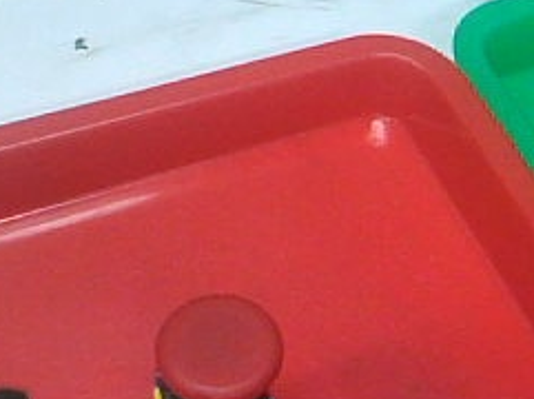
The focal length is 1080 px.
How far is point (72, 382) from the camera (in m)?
0.397
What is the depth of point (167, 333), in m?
0.327
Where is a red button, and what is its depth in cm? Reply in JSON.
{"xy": [218, 349], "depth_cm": 32.4}
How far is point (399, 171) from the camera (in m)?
0.471
